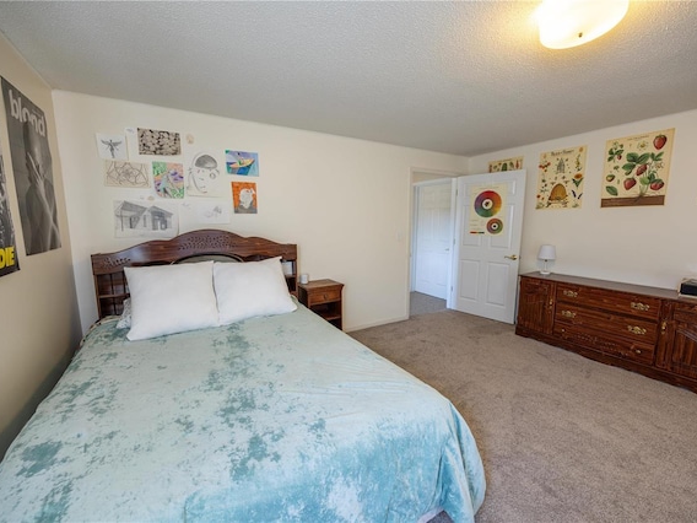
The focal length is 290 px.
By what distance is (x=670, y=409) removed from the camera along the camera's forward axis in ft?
6.81

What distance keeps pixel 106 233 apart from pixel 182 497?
2295 millimetres

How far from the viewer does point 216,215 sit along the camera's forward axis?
265cm

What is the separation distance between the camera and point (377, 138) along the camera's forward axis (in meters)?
3.26

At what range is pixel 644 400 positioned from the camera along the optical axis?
217 cm

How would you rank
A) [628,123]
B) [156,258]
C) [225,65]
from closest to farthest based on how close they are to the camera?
[225,65]
[156,258]
[628,123]

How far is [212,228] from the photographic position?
2595mm

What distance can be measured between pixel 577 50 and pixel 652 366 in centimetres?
255

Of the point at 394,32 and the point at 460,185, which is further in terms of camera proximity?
the point at 460,185

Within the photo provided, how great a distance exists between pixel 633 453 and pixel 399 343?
1.86m

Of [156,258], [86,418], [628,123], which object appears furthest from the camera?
[628,123]

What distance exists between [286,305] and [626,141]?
140 inches

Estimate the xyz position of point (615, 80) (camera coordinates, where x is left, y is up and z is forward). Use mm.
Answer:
(-1761, 1195, 1953)

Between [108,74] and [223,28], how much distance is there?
1011mm

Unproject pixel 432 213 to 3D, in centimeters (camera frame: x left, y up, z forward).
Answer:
(-149, 86, 520)

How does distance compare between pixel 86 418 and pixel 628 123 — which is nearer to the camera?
pixel 86 418

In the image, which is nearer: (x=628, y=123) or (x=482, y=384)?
(x=482, y=384)

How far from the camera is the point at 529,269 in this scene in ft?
12.3

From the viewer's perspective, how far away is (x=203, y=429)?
1.00 meters

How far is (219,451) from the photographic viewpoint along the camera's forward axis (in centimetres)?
90

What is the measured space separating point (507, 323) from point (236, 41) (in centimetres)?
396

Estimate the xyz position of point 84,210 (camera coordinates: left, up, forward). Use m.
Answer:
(2.03, 0.39, 2.23)

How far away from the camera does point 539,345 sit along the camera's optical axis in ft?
10.2
